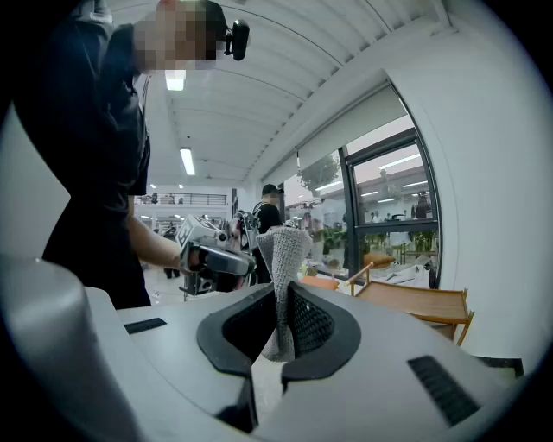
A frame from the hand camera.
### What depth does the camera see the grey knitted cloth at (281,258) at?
0.10 meters

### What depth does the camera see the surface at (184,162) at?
2.27 meters

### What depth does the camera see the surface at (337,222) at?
1.72 meters

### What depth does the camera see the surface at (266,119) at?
1.89 meters

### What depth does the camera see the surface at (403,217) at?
0.96 meters

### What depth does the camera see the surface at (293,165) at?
2.38 meters

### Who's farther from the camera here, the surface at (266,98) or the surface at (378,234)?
The surface at (266,98)

